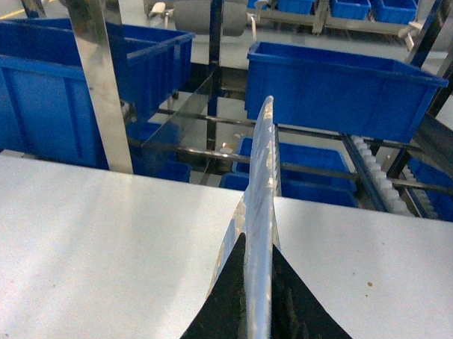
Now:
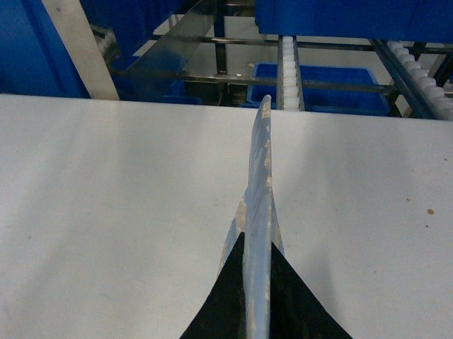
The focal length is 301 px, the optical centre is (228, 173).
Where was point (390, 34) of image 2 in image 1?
[353, 130]
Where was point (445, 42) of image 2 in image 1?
[396, 141]
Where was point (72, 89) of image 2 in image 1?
[90, 158]
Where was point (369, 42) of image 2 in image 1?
[338, 133]
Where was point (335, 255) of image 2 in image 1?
hidden
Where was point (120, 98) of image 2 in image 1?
[134, 172]
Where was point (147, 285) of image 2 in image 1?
[150, 331]
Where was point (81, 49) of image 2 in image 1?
[111, 135]
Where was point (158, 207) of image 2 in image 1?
[161, 267]
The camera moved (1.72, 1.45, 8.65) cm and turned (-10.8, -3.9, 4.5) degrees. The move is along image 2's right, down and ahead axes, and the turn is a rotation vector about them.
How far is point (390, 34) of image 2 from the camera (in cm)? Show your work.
Match in image 1: (353, 130)
Lens distortion: small
With the camera's turn undone = (353, 130) rotated by (10.8, 3.9, -4.5) degrees = (378, 56)
Parallax in y = 56 - 34 = 22 px
Pixels from centre = 56 - 173 = -117 px
Depth = (focal length * move down - pixels from centre * move ahead) / parallax = (301 * 1.45 - (-117) * 8.65) / 22 = (436.45 - (-1012.05)) / 22 = 1448.5 / 22 = 65.8 cm
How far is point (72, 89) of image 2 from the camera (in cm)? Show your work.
Match in image 1: (90, 158)
Lens distortion: small
With the camera's turn undone = (90, 158) rotated by (10.8, 3.9, -4.5) degrees = (108, 111)
Parallax in x = 108 - 72 = 36 px
Pixels from centre = 108 - 228 = -120 px
Depth = (focal length * move right - pixels from centre * move ahead) / parallax = (301 * 1.72 - (-120) * 8.65) / 36 = (517.72 - (-1038)) / 36 = 1555.72 / 36 = 43.2 cm
